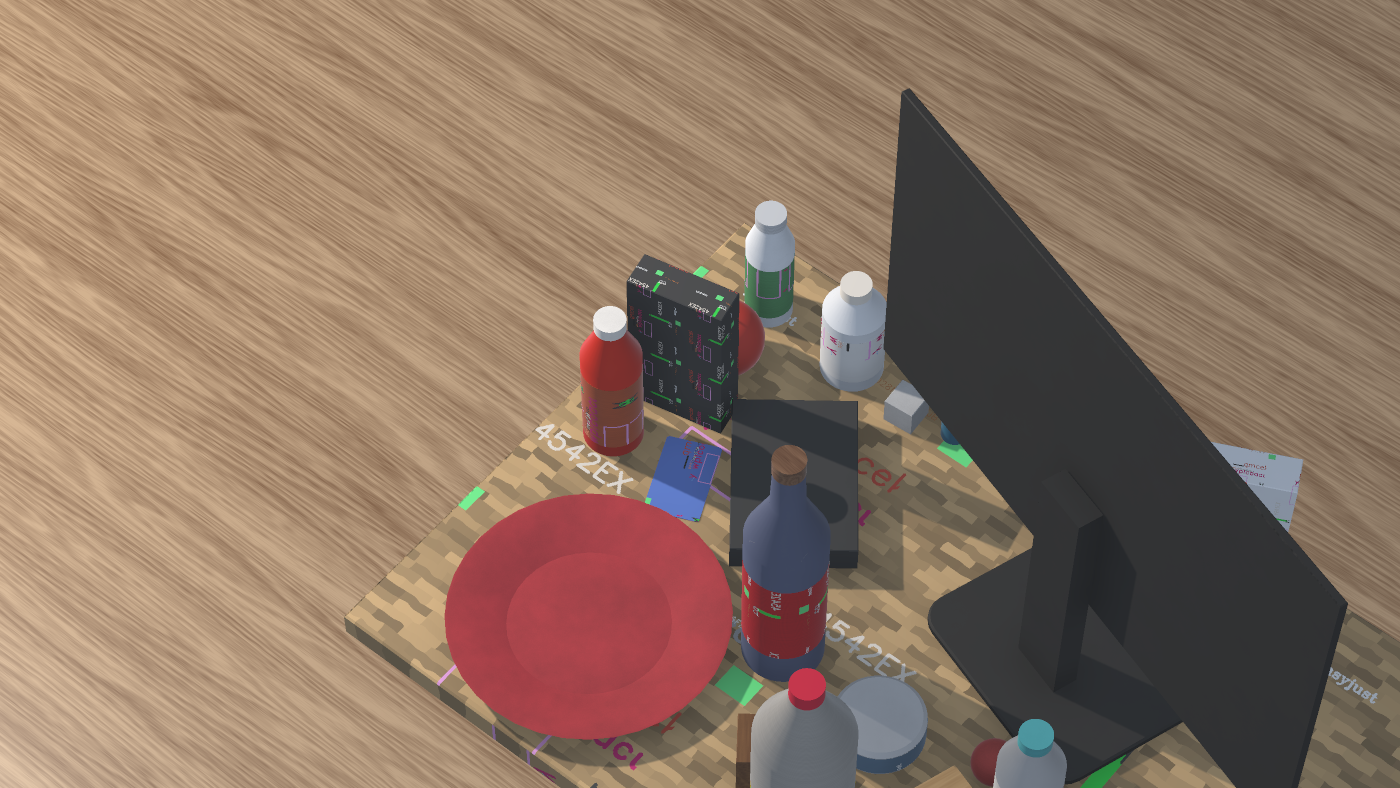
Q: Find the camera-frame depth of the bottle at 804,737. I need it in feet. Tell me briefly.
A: Maybe 9.7 feet.
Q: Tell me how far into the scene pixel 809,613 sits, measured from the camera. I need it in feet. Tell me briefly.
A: 10.6 feet, roughly.
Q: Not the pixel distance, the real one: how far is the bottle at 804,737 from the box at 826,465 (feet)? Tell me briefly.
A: About 1.6 feet.
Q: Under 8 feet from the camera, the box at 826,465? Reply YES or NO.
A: NO
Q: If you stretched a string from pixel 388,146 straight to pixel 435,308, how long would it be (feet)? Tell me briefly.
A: That's roughly 0.8 feet.
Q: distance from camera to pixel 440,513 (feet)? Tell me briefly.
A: Roughly 13.9 feet.
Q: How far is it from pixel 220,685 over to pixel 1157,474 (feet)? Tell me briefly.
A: About 4.9 feet apart.
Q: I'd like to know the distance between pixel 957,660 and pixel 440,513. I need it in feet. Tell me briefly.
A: ~3.5 feet
